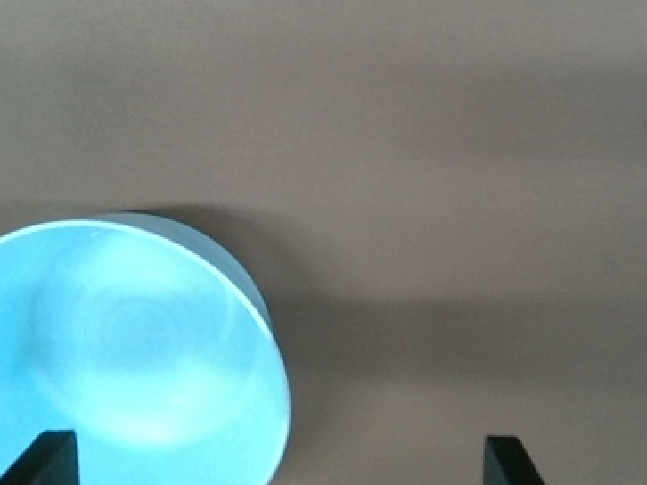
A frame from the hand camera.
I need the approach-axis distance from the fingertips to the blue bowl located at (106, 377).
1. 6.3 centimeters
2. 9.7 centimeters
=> 2.
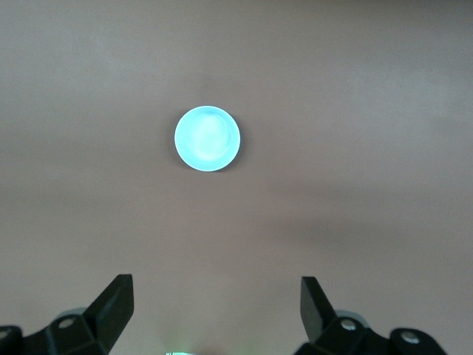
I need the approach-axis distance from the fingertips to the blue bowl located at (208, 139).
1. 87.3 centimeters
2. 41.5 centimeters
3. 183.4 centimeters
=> 2.
